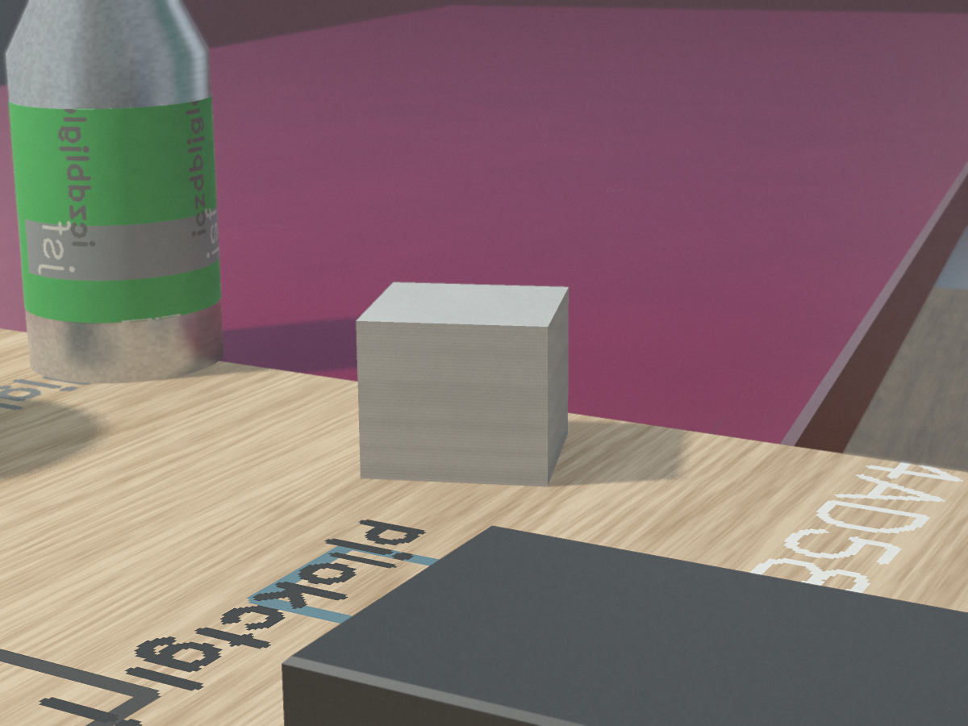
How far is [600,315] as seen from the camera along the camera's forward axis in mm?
499

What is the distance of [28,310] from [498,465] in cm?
14.5

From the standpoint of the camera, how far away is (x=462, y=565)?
232 millimetres

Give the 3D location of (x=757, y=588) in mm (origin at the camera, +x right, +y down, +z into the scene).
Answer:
(34, 28, 223)

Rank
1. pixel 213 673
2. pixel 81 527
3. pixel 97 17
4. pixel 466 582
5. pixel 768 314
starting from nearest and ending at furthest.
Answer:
pixel 466 582 < pixel 213 673 < pixel 81 527 < pixel 97 17 < pixel 768 314

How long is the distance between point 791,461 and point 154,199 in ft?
0.533

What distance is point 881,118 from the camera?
908 mm

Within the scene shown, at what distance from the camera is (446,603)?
0.719 ft

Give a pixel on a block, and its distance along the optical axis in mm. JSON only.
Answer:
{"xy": [463, 383], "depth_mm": 349}

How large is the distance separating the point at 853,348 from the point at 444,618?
27.4 centimetres

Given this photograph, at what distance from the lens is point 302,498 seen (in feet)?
1.137

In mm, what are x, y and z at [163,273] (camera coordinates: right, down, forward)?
(-77, -21, 425)

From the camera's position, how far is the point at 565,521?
333mm

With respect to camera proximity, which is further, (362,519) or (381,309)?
(381,309)

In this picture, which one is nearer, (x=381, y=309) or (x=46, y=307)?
(x=381, y=309)

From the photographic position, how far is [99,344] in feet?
1.395

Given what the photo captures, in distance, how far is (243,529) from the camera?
0.330 m

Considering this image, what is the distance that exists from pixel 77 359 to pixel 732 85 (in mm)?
696
